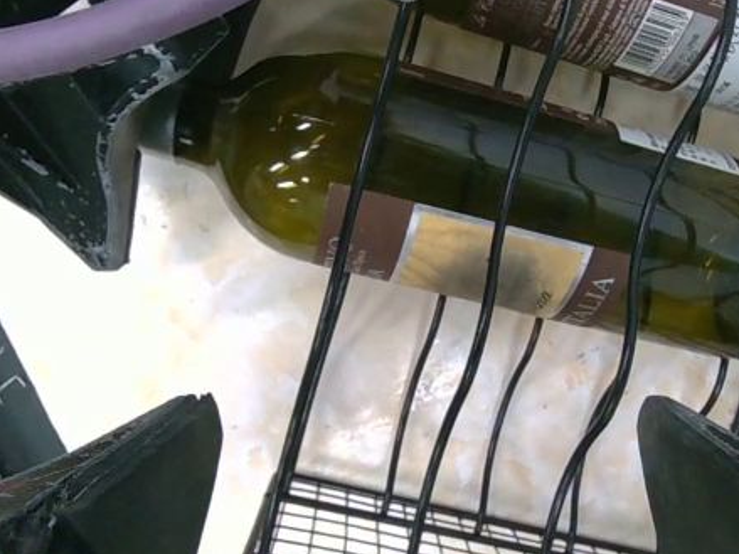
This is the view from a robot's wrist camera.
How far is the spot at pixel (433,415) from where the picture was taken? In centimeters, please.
31.6 cm
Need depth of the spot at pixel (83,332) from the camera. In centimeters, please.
31.6 cm
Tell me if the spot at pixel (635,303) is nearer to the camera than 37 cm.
yes
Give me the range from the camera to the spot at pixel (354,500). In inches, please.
12.6 in
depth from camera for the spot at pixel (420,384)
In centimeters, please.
31.4 cm
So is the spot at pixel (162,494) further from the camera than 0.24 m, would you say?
no
